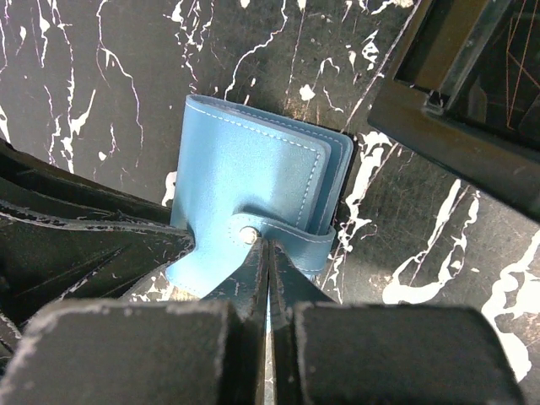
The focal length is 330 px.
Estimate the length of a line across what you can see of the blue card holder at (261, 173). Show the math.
True size ≈ 7.9 cm
Edge pixels: (176, 191), (331, 222)
Apparent size = √((331 - 176)² + (222 - 191)²) = 158 px
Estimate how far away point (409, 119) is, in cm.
9.0
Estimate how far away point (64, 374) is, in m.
0.030
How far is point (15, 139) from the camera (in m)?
0.235
